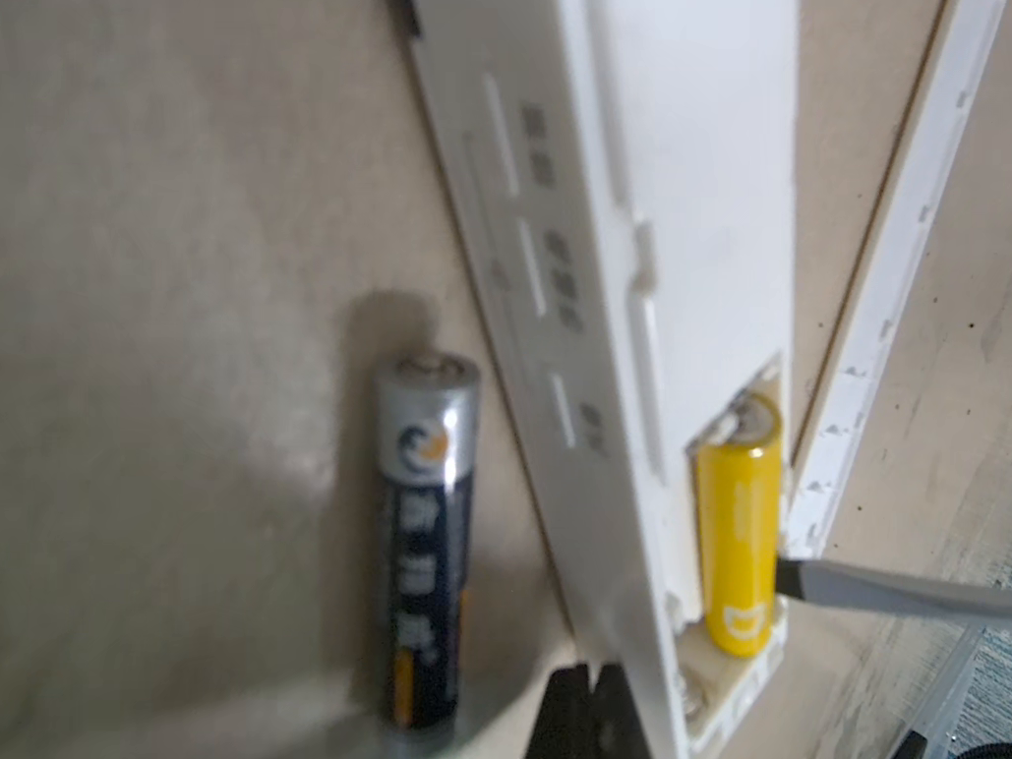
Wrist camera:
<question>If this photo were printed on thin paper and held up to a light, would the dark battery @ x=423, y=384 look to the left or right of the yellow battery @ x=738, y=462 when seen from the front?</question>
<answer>left</answer>
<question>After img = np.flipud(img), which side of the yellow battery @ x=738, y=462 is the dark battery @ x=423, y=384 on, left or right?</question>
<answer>left</answer>
